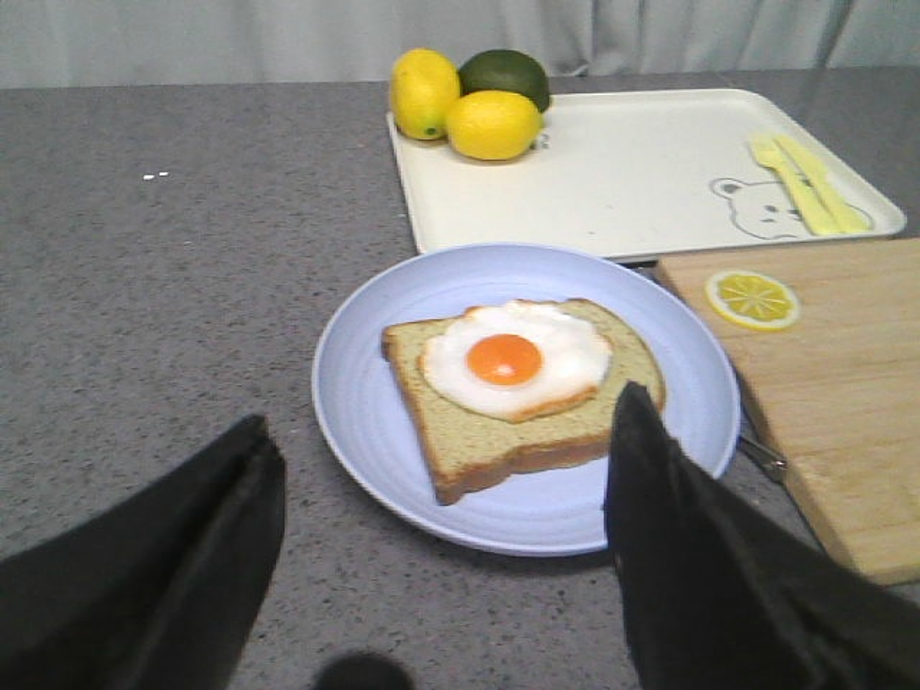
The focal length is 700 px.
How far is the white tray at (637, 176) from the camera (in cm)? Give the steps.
True size ≈ 38.0 cm
Opposite edges: (403, 187), (847, 165)
Size in pixels = √((847 - 403)² + (187 - 165)²) = 445 px
Depth = focal length × true size / size in pixels = 700 × 38.0 / 445 = 59.8 cm
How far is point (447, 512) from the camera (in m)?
0.337
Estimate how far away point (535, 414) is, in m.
0.357
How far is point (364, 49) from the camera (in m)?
0.719
